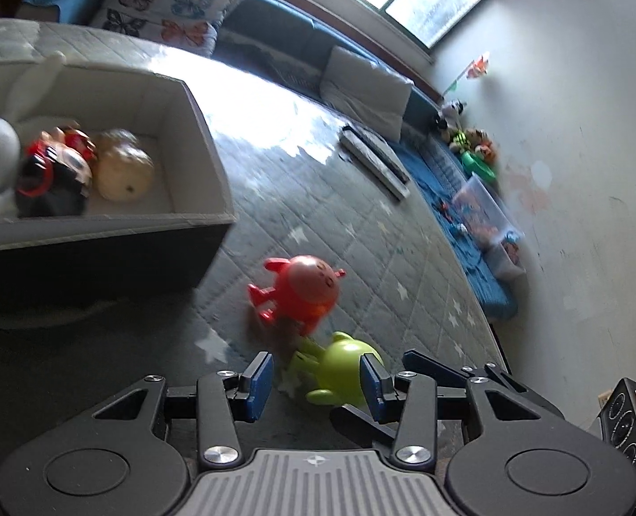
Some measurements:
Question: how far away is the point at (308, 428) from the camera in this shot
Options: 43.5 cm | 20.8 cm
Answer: 20.8 cm

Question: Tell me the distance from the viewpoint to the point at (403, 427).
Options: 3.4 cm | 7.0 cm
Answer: 7.0 cm

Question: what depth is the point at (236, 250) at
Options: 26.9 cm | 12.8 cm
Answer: 26.9 cm

